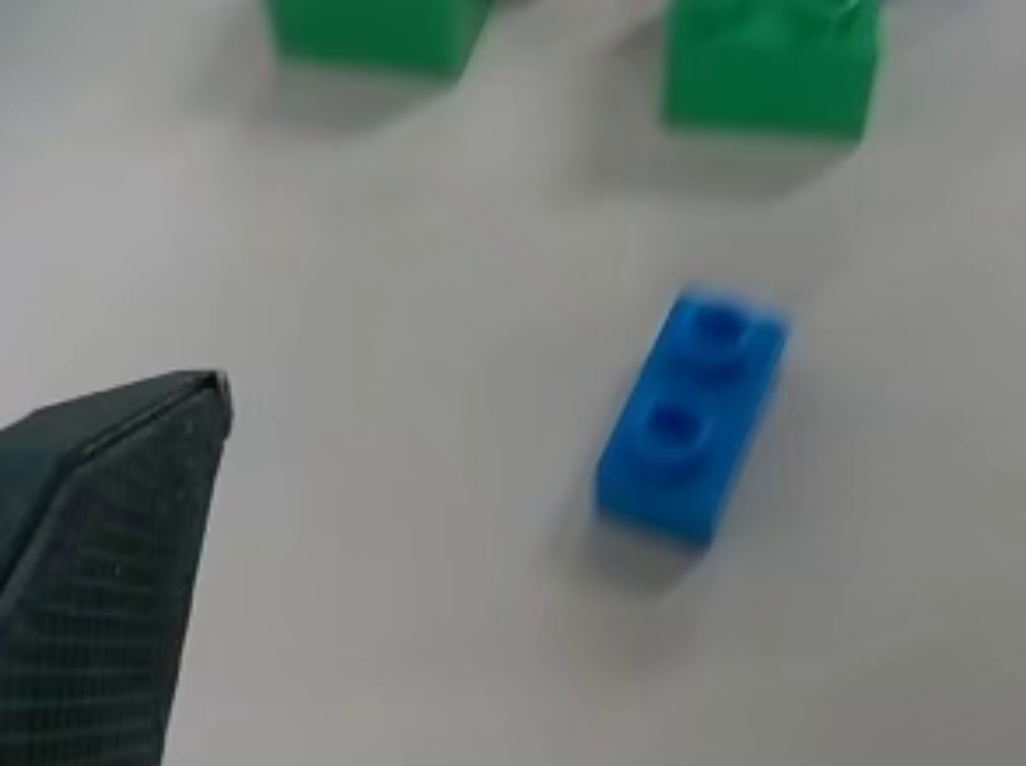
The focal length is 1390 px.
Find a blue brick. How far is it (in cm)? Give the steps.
Position in the image: (691, 414)
Opposite edges: (627, 392), (751, 441)
Size in pixels = sqrt((751 - 627)^2 + (441 - 392)^2) = 133 px
Physical size: about 1.7 cm
Distance = focal length * physical size / size in pixels = 1390 * 1.7 / 133 = 17.8 cm
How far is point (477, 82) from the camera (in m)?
0.227
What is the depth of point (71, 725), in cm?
7.2
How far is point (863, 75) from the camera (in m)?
0.206
